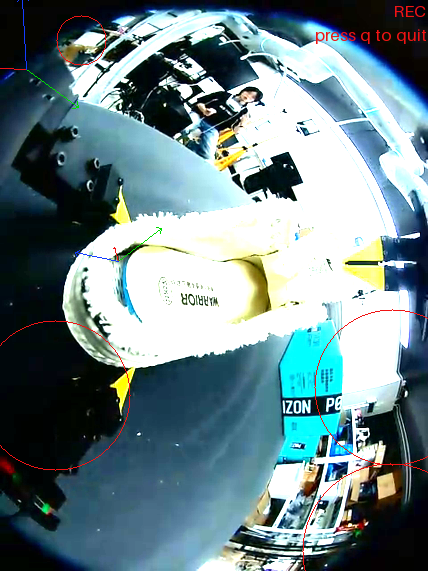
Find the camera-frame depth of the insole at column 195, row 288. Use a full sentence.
The range from the camera to the insole at column 195, row 288 is 10.2 centimetres.
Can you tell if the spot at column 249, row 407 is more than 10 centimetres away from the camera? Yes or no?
Yes
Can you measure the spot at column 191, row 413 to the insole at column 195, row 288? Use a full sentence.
As the crow flies, the spot at column 191, row 413 to the insole at column 195, row 288 is 11.1 centimetres.
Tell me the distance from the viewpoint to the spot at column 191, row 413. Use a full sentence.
The range from the camera to the spot at column 191, row 413 is 13.9 centimetres.
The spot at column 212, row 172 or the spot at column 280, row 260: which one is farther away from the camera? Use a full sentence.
In this photo, of the spot at column 212, row 172 and the spot at column 280, row 260, the more distant one is the spot at column 212, row 172.
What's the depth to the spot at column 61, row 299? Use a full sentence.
Relative to the camera, the spot at column 61, row 299 sits at a depth of 7.8 centimetres.
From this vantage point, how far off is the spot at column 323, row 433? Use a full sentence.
The picture puts the spot at column 323, row 433 at a depth of 29.8 centimetres.
